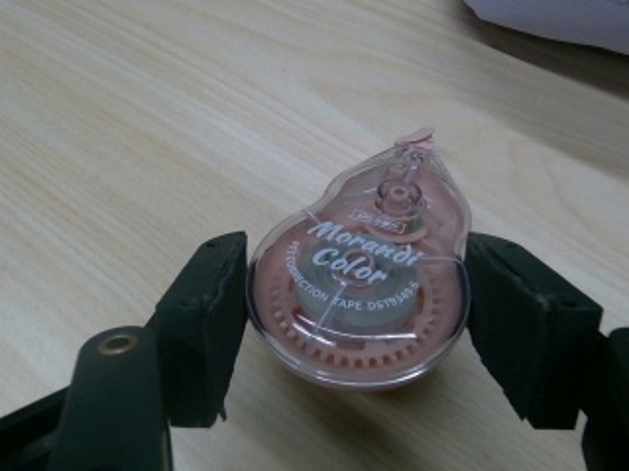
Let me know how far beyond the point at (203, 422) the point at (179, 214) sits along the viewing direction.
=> About 76 millimetres
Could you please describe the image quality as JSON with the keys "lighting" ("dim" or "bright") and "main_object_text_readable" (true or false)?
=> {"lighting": "dim", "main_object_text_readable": true}
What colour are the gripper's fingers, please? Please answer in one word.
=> Black
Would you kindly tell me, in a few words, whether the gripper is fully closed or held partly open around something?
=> Partly open, around an object
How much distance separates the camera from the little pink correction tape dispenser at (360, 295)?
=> About 87 millimetres
